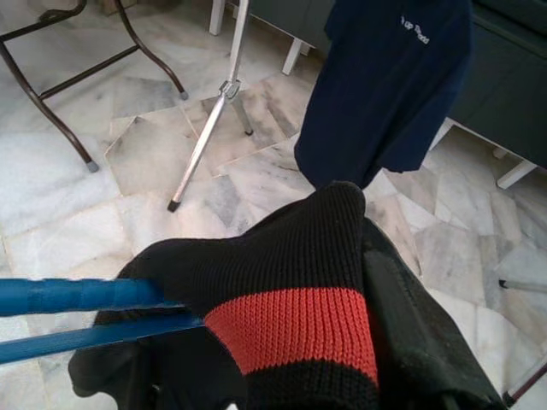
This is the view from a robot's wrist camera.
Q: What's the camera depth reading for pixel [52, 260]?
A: 80.1 cm.
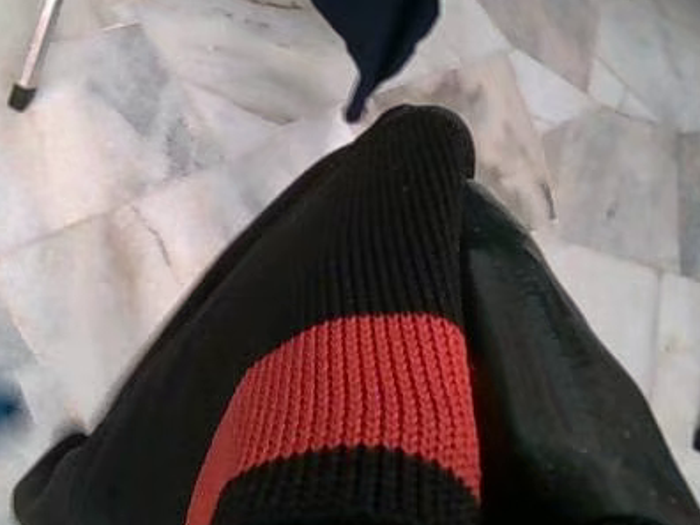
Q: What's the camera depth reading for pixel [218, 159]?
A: 101.3 cm.
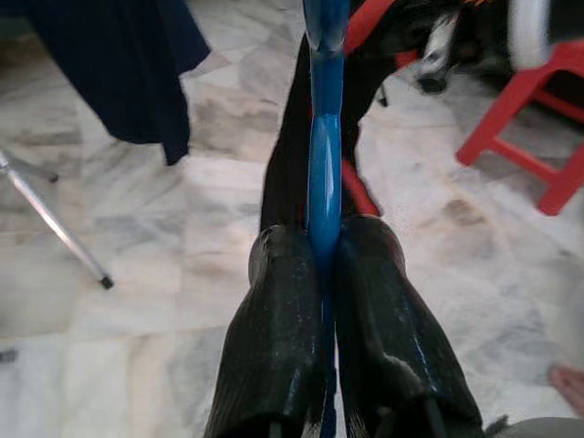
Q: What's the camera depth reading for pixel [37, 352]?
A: 89.3 cm.
